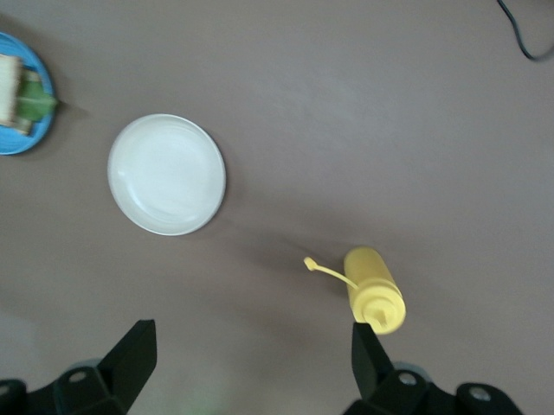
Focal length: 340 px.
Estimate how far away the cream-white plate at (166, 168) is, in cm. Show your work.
Actual size ≈ 19.9 cm
Opposite edges: (167, 114), (167, 234)
Size in the image = 234 − 114 = 120 px
Depth = focal length × actual size ÷ size in the image = 340 × 19.9 ÷ 120 = 56.4 cm
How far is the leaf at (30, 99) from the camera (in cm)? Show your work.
Actual size ≈ 6.1 cm
Opposite edges: (18, 96), (54, 107)
Size in the image = √((54 − 18)² + (107 − 96)²) = 38 px
Depth = focal length × actual size ÷ size in the image = 340 × 6.1 ÷ 38 = 54.6 cm
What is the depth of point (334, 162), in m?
0.533
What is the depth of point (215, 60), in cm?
52.8
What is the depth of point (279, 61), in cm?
51.6
